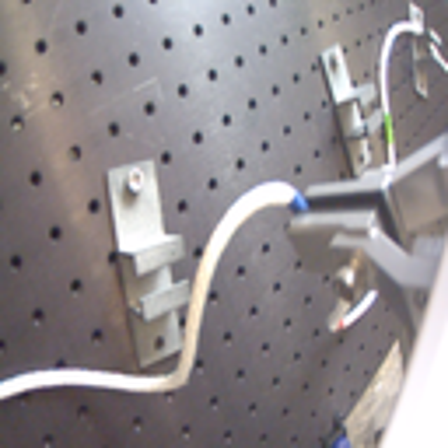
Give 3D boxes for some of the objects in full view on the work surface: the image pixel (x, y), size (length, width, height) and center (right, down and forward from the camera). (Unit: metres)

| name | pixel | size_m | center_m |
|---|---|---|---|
| metal bracket | [145, 250] | [0.085, 0.030, 0.028] | [-0.039, 0.018, 0.195] |

